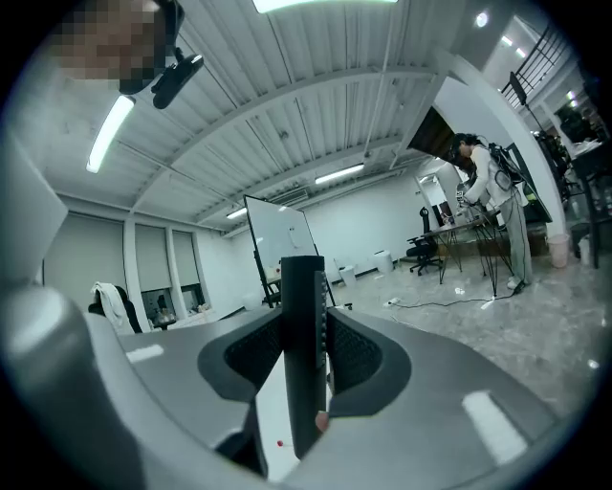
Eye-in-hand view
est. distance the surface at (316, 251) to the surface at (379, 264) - 216.5 cm
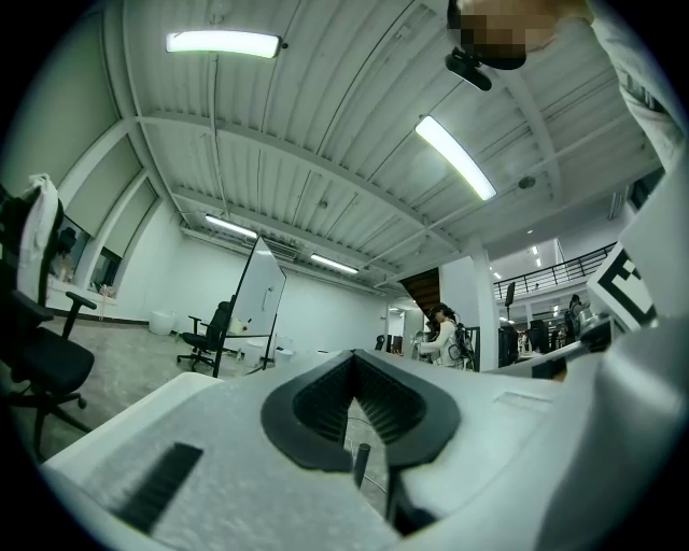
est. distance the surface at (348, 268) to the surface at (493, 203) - 307.7 cm
